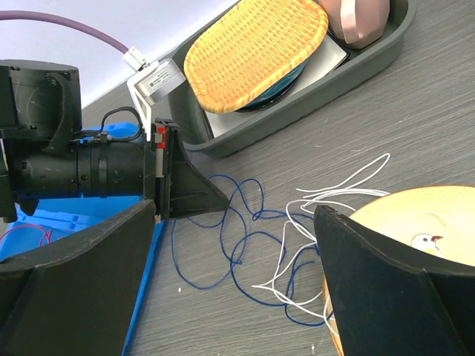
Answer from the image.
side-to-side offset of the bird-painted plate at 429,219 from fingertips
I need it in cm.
right 18.3 centimeters
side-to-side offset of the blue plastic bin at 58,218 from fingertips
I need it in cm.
left 24.5 centimeters
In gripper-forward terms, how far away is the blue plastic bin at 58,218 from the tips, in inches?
about 5.0 inches
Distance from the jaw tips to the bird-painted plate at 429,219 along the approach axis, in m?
about 0.064 meters
